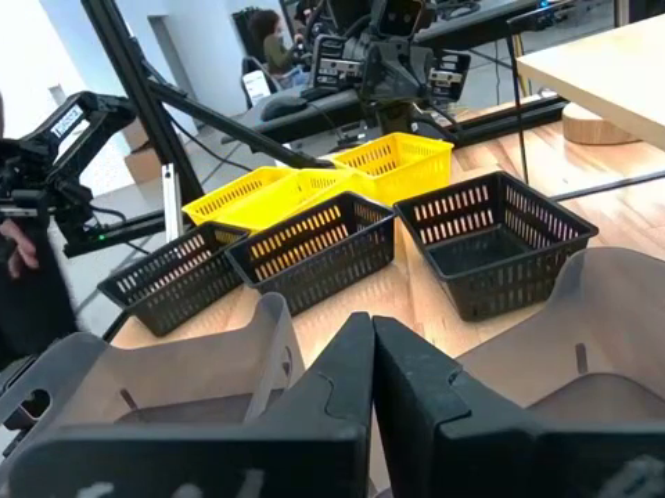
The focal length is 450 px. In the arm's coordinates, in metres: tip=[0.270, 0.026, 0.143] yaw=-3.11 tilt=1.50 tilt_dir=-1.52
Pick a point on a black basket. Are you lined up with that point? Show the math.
Black basket: pixel (496, 235)
Where the gripper would land, going straight down: below the image
Error right in the image ≈ 0.113 m
Error up in the image ≈ 0.316 m
Image right, in the arm's axes = (cos(yaw), sin(yaw)) = (cos(-3.11), sin(-3.11)) = (-1.000, -0.032)
Image up, in the arm's axes = (-sin(yaw), cos(yaw)) = (0.032, -1.000)
Move = error right × image right + error up × image up = 0.113 × (-1.000, -0.032) + 0.316 × (0.032, -1.000) = (-0.103, -0.320) m
New position = tip + move = (0.270, 0.026) + (-0.103, -0.320) = (0.167, -0.294) m
Distance to move = √((-0.103)² + (-0.320)²) = 0.336 m
Lined up (within 0.02 m)? 0.336 ≥ 0.02, so no
